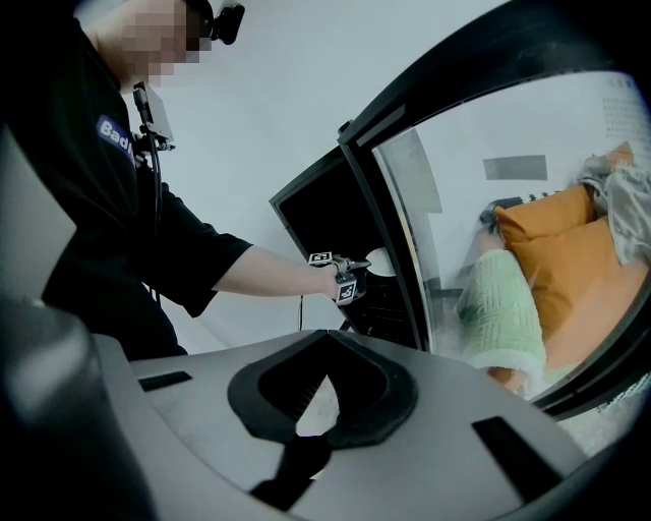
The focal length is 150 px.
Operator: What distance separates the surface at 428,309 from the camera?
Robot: It's about 31.9 cm away.
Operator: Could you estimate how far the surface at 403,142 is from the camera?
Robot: Somewhere near 14.7 cm.
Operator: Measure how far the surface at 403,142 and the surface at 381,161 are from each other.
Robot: I get 4.4 cm.
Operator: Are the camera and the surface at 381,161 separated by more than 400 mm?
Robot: no
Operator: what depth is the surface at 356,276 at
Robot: Depth: 43.5 cm.
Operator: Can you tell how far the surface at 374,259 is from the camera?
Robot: I'd say 47.5 cm.
